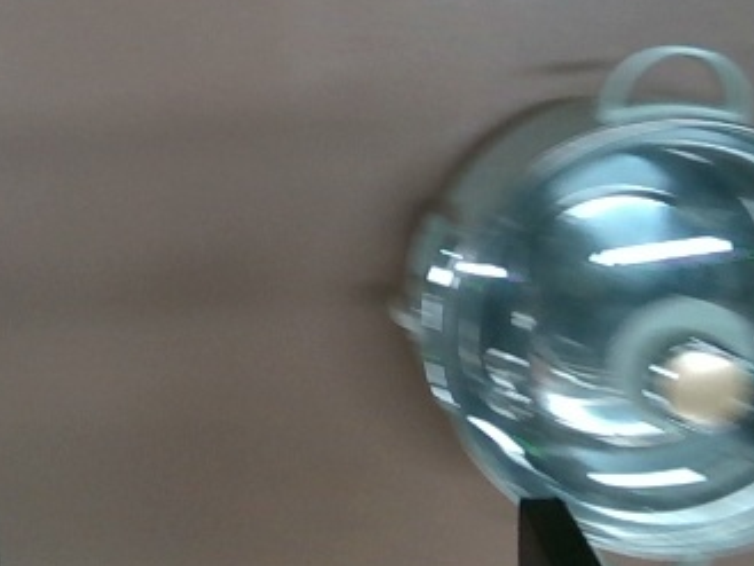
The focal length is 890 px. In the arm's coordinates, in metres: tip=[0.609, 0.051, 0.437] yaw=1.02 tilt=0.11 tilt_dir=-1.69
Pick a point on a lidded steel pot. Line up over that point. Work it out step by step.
Lidded steel pot: pixel (668, 354)
Where the gripper would land: (362, 176)
Offset right in the image ≈ 0.156 m
Offset up in the image ≈ -0.063 m
Image right, in the arm's axes = (cos(yaw), sin(yaw)) = (cos(1.02), sin(1.02)) = (0.523, 0.852)
Image up, in the arm's axes = (-sin(yaw), cos(yaw)) = (-0.852, 0.523)
Move = offset right * image right + offset up * image up = 0.156 * (0.523, 0.852) + (-0.063) * (-0.852, 0.523) = (0.135, 0.100) m
Goal = tip + move = (0.609, 0.051) + (0.135, 0.100) = (0.744, 0.151) m
Distance to move = sqrt(0.135^2 + 0.100^2) = 0.168 m
Lined up before moving (within 0.02 m)? 0.168 >= 0.02, so no
